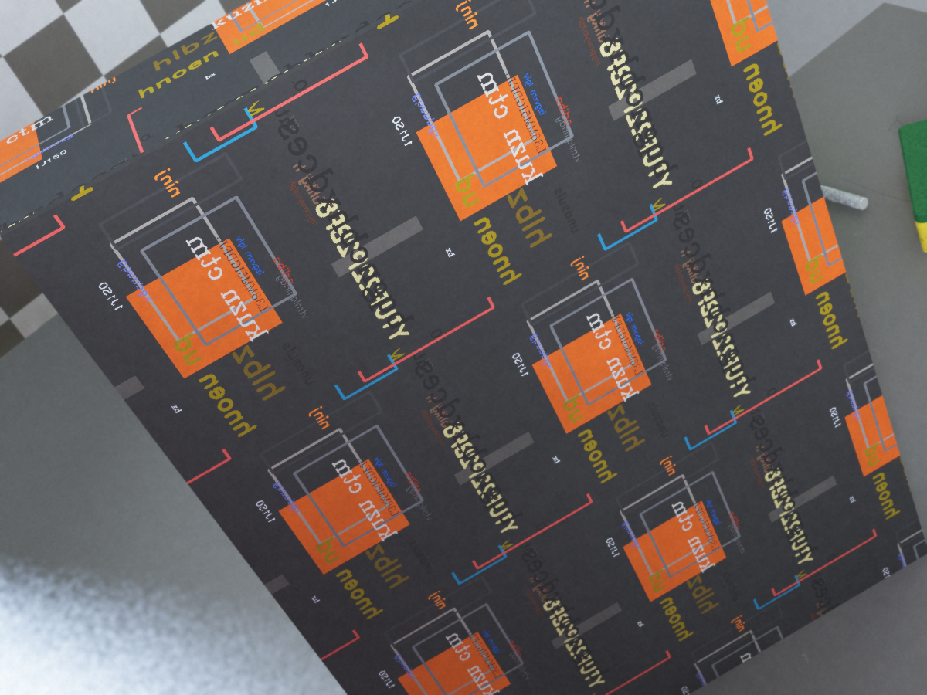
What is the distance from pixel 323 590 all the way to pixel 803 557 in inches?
6.78

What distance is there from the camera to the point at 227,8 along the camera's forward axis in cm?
96.2

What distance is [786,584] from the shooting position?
0.496m

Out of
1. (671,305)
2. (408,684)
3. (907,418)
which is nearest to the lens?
(671,305)

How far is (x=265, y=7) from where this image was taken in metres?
0.376

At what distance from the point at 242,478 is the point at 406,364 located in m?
0.056

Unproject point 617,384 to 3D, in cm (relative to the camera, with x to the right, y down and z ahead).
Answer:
(4.6, 1.1, 42.4)

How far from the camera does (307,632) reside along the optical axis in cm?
43.3

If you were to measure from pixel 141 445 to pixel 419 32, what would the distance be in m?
0.463

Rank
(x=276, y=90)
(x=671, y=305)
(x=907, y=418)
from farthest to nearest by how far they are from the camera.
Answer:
(x=907, y=418), (x=671, y=305), (x=276, y=90)

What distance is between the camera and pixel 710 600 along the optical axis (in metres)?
0.487

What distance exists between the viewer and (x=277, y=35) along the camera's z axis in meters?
0.359

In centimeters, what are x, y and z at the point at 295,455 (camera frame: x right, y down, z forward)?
(-4.7, 3.0, 39.8)

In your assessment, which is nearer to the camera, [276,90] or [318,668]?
[276,90]

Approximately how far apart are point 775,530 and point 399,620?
0.133 metres

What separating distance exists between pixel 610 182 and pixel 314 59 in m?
0.092

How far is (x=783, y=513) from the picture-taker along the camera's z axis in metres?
0.477

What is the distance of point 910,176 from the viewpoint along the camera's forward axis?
24.93 inches

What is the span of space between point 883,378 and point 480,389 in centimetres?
24.4

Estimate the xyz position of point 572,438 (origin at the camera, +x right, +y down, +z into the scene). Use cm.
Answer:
(3.3, 2.7, 42.9)

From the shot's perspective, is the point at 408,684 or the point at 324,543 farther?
the point at 408,684

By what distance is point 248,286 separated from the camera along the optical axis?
36.6 centimetres
